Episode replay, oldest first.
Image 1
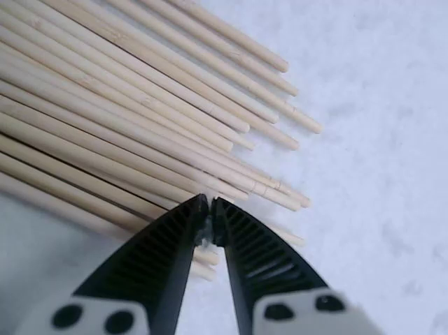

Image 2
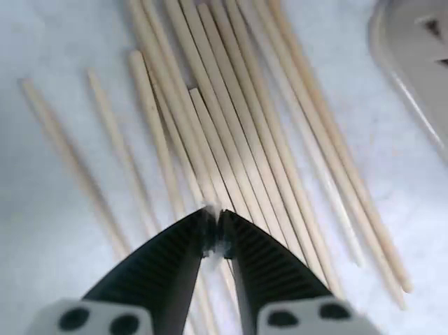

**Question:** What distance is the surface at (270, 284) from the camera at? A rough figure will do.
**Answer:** Around 9 centimetres.

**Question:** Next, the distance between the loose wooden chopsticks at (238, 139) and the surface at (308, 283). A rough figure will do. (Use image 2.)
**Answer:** Around 8 centimetres.

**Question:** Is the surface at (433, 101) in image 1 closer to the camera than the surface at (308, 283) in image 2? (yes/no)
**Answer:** No.

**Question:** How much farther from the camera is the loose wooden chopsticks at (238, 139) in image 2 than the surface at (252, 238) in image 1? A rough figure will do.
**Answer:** 4 centimetres.

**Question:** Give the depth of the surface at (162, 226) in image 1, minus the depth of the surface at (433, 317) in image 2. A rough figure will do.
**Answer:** -7 centimetres.

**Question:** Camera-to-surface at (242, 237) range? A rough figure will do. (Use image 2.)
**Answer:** Around 12 centimetres.

